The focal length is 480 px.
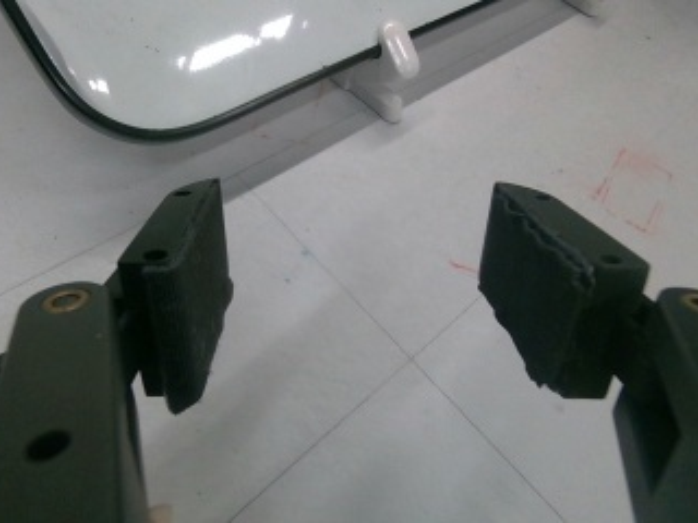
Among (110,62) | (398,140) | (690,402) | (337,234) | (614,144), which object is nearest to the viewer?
(690,402)

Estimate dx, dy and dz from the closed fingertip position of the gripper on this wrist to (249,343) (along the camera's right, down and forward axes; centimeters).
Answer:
(-3.0, 2.9, 3.5)

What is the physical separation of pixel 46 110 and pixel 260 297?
11.8 centimetres

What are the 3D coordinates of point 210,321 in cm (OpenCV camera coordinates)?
(-2.8, 1.2, 9.3)

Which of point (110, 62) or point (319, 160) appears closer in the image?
point (110, 62)

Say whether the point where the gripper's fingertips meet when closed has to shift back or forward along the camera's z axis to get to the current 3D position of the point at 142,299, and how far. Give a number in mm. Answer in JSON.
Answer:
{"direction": "back", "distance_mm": 30}

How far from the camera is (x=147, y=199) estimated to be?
164 mm

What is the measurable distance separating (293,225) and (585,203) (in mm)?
123

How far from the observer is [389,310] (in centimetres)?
15.8

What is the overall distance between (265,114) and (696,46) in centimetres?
26.8

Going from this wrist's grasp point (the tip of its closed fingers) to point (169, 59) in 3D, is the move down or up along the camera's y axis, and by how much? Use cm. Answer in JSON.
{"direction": "up", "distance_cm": 5.6}

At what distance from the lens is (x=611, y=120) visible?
23.6 centimetres

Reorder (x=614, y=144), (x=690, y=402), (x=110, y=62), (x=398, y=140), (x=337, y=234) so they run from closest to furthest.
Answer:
(x=690, y=402) < (x=110, y=62) < (x=337, y=234) < (x=398, y=140) < (x=614, y=144)

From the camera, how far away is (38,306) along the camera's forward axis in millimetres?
71

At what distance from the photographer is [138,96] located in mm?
135

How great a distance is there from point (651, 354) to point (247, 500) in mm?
98

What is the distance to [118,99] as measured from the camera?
132 millimetres

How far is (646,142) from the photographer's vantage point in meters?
0.231

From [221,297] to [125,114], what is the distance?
0.068 metres

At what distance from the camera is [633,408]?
0.076 m

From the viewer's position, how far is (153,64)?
0.137m

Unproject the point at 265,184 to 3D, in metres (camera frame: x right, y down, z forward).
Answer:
(-0.032, -0.029, 0.177)

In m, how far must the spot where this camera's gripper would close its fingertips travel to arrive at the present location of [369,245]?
0.064

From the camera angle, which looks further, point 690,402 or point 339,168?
point 339,168

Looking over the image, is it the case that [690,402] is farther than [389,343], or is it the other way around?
[389,343]

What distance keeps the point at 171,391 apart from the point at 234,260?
78 millimetres

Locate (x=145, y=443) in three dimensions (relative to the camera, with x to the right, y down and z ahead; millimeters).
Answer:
(-54, 48, 123)
